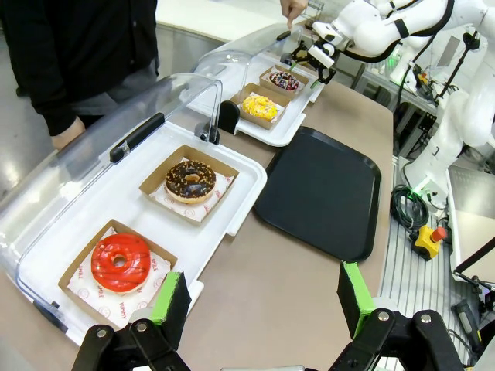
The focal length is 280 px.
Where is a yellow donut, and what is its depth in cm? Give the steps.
Position in the image: (258, 106)
Endpoints: (244, 101), (276, 111)
Span in the image = √((276 − 244)² + (111 − 101)²) = 34 px
True span ≈ 8.8 cm
Distance from the camera = focal length × true span ÷ span in the image = 280 × 8.8 ÷ 34 = 72.5 cm
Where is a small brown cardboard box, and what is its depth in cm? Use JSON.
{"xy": [119, 227], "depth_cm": 41.6}
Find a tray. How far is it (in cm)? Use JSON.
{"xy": [320, 195], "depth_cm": 59.4}
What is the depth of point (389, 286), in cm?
63.9
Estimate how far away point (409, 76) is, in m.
1.68
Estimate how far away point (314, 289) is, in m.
0.45
